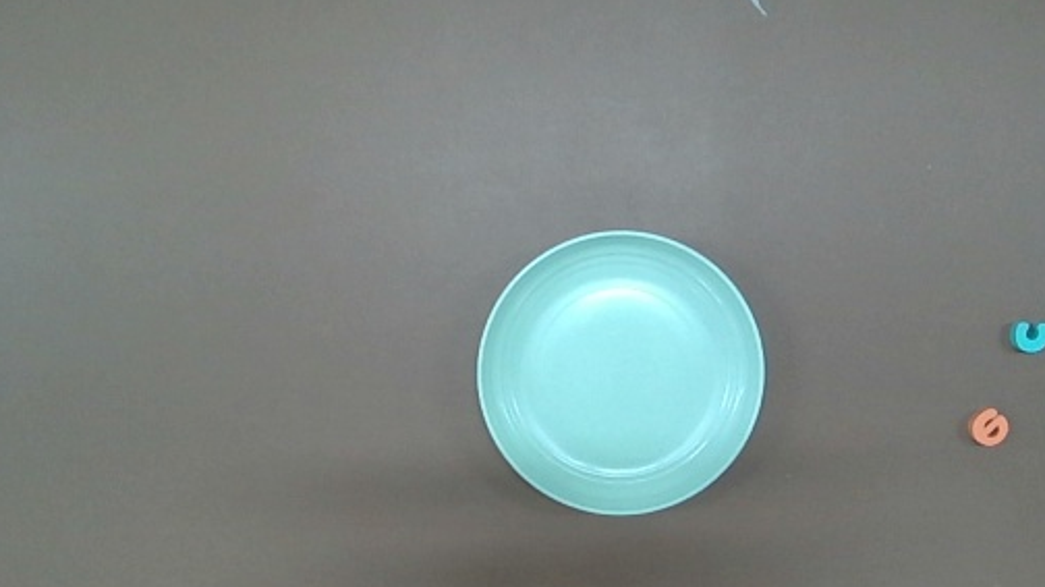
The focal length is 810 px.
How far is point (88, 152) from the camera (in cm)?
56.6
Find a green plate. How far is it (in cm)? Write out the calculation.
Location: (620, 372)
Endpoints: (477, 372), (764, 372)
Span in the image = 764 - 477 = 287 px
Physical span ~ 19.7 cm
Distance from the camera = focal length * physical span / span in the image = 810 * 19.7 / 287 = 55.6 cm
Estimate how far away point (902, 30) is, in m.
0.55
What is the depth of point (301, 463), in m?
0.59
